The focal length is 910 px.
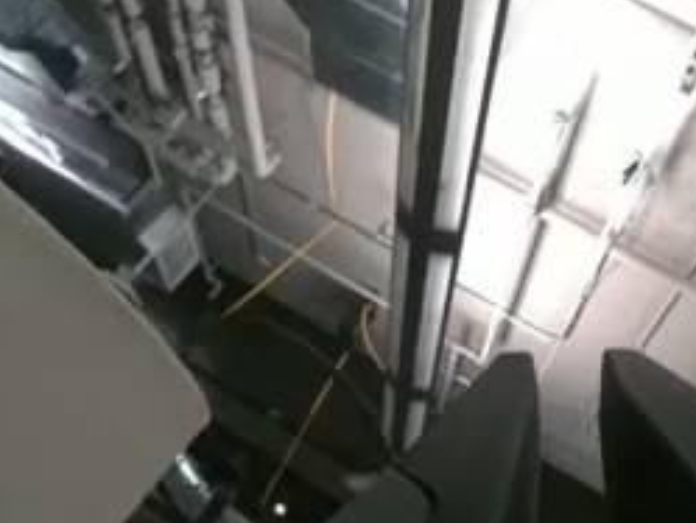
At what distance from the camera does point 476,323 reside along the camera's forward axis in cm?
407.6

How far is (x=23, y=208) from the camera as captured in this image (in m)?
0.178

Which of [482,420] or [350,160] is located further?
[350,160]

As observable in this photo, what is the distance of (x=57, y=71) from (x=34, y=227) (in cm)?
422.0

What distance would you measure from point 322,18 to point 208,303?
3.337m

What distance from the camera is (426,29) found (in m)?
1.807

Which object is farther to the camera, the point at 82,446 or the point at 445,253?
the point at 445,253

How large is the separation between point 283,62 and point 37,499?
341.7cm

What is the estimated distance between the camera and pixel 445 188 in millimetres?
2287

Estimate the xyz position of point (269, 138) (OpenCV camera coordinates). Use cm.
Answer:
(-32.5, -54.0, 405.7)

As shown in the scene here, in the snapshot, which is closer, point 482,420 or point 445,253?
point 482,420

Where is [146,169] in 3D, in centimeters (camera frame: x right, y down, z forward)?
(-103.4, -49.1, 499.9)

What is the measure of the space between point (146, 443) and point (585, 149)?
2785 millimetres

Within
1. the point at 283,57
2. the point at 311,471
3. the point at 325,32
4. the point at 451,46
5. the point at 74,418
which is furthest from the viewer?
the point at 311,471

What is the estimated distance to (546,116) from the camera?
112.23 inches

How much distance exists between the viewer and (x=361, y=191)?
3896 millimetres

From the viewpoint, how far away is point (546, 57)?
8.720 feet

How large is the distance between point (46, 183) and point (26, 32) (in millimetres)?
1374

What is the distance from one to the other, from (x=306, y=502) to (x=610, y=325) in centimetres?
213.5

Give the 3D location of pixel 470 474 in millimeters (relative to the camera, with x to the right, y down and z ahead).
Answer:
(10, 17, 72)

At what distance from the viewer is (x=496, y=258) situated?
3601mm

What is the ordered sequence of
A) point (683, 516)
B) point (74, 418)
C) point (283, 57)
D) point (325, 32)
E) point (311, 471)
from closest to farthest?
point (683, 516) → point (74, 418) → point (325, 32) → point (283, 57) → point (311, 471)

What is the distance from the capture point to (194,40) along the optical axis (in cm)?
368.0
